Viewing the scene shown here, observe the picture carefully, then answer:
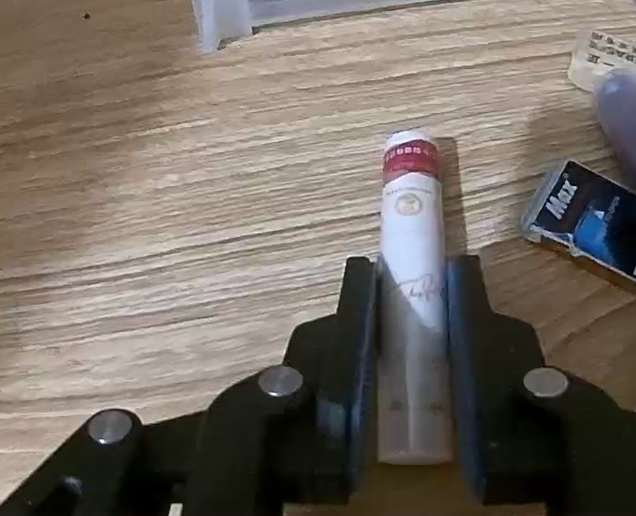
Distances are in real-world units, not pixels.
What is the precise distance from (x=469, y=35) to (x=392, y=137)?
2.53 inches

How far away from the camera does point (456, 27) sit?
0.183 metres

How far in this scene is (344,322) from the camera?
4.03 inches

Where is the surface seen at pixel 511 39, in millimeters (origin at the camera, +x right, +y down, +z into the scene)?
(68, -77, 179)

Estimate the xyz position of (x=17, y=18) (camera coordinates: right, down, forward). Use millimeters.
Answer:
(-135, -93, 202)

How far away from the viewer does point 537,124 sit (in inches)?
6.28

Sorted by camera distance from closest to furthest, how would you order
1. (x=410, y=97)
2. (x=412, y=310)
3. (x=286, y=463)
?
(x=286, y=463)
(x=412, y=310)
(x=410, y=97)

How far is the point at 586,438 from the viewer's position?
6.7cm

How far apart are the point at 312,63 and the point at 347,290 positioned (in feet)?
0.318

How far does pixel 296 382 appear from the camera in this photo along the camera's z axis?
0.086m

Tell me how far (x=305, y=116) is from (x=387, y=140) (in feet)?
0.102

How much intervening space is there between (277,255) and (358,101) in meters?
0.058

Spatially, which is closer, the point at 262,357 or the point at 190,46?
the point at 262,357

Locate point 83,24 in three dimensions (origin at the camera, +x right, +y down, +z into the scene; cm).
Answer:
(-9.7, -8.6, 19.6)

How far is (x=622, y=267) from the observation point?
0.415 ft

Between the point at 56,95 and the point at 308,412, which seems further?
the point at 56,95

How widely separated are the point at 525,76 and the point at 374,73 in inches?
2.01

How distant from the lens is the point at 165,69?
180mm

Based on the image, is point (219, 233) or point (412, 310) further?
point (219, 233)

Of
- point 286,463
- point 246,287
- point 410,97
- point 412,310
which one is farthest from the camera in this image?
point 410,97

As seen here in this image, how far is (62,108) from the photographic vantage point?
17.4cm

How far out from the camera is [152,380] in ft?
0.427

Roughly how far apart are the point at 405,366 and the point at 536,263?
4.9 centimetres
